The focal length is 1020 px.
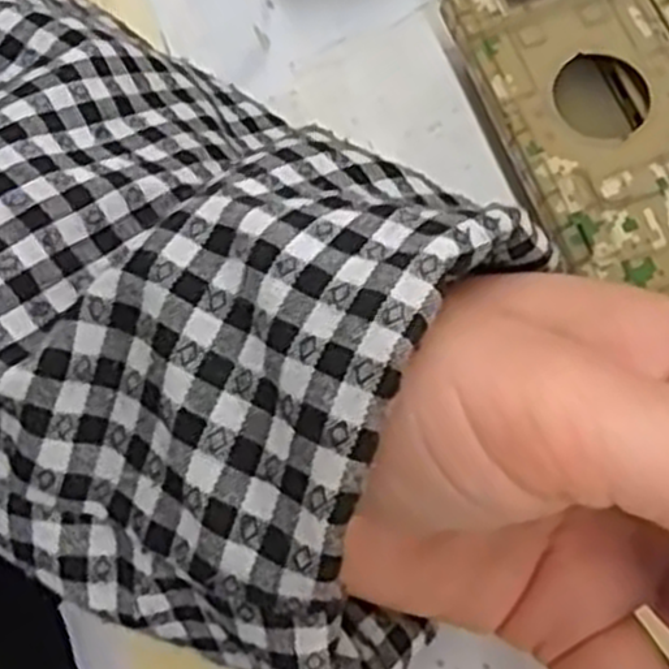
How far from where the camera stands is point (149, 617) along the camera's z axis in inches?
7.05

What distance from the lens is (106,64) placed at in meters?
0.22

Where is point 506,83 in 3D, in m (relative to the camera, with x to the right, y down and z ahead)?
(0.044, -0.064, 0.256)

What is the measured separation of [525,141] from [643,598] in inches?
4.43

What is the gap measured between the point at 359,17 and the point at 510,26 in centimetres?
5.0

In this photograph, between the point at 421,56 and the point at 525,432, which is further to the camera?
the point at 421,56

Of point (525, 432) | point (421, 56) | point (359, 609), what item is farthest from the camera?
point (421, 56)

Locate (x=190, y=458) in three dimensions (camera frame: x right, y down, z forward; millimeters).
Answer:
(-22, 19, 162)

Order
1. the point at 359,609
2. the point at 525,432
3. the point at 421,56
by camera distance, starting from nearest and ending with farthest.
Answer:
the point at 525,432 < the point at 359,609 < the point at 421,56

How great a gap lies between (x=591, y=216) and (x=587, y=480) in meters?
0.11

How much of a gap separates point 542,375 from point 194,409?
0.175ft

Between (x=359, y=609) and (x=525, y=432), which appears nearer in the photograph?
(x=525, y=432)

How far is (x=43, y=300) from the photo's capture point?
0.586ft

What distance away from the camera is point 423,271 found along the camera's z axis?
0.511 ft

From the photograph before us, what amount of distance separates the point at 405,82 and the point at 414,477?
154 millimetres

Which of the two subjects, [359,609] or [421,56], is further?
[421,56]

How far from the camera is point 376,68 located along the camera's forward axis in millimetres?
284

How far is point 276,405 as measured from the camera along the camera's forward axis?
15.8cm

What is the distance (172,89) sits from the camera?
23.1 cm

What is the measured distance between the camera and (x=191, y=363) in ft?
0.53

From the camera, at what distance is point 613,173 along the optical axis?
0.816 ft

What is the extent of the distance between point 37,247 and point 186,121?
5.7 centimetres

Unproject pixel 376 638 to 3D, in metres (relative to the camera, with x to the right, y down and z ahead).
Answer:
(0.008, 0.057, 0.206)
